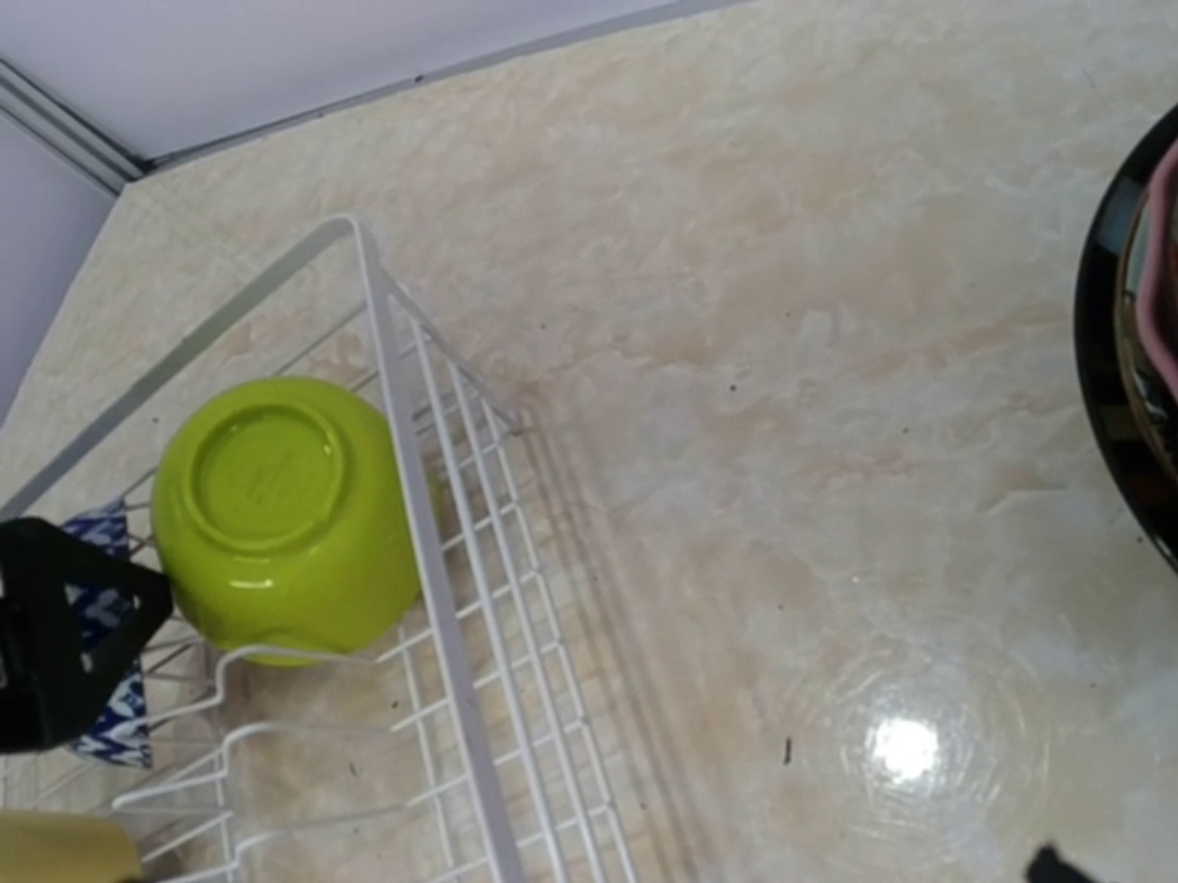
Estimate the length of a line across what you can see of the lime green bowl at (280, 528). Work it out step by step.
Actual size ≈ 10.0 cm
Edges: (250, 382), (306, 649)
Size in the image = √((306 − 250)² + (649 − 382)²) = 273 px
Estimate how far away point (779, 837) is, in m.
0.268
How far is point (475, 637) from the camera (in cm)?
36.3
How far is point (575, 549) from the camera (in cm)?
35.6
